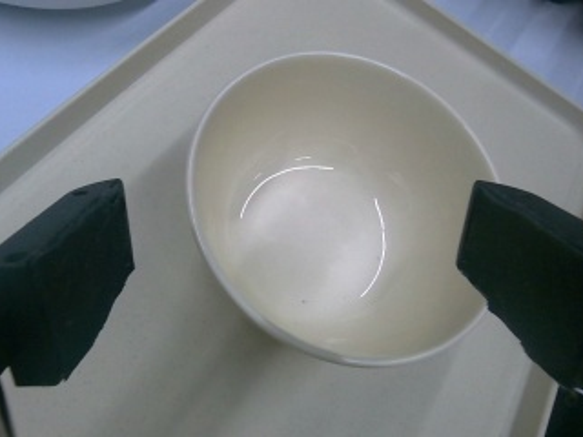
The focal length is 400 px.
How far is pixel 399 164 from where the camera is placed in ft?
0.63

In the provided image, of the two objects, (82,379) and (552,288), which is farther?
(82,379)

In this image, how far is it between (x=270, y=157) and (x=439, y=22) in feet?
0.56

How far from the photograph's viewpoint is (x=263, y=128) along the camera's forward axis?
0.18 m

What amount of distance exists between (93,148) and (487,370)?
223mm

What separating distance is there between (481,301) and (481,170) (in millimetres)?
55

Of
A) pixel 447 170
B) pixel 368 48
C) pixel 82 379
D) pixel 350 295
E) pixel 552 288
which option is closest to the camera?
pixel 552 288

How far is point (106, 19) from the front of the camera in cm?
22.2

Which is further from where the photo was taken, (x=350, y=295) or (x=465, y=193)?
(x=350, y=295)

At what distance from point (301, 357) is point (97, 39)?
20.3 centimetres

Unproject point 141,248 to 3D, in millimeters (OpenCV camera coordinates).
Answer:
(-69, 14, 178)

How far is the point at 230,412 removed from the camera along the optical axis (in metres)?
0.16

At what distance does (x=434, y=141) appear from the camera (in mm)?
177

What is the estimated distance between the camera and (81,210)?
0.245 feet

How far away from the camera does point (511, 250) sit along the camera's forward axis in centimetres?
8.5

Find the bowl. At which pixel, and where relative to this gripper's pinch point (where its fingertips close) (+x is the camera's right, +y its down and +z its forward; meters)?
[341,206], offset (0.028, -0.002, 0.106)

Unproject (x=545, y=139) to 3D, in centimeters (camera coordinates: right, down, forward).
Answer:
(16.9, -5.3, 27.3)

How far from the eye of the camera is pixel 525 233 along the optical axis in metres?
0.08
